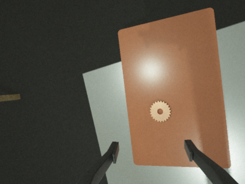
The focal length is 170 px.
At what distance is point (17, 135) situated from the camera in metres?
1.905

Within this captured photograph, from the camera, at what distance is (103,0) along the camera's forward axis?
1386 mm

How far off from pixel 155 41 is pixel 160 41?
0.050 ft

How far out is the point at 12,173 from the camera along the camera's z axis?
6.498ft

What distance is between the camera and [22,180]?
1920 millimetres

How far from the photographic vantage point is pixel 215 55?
0.375 meters

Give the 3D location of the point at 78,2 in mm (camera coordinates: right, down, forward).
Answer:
(-365, -763, 1485)

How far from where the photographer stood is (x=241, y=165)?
1.201ft

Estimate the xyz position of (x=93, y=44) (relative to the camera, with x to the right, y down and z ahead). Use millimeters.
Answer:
(-236, -403, 1449)

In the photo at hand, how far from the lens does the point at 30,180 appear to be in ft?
6.123

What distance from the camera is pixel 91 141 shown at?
1.520 m

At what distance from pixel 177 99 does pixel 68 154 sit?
1.479 m

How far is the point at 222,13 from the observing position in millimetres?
1024

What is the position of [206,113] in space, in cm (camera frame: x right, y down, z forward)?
(20.4, 5.1, 39.2)

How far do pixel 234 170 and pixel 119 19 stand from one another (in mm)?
1257

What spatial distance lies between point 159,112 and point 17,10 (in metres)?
1.956

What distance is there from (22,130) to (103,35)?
129.7 centimetres
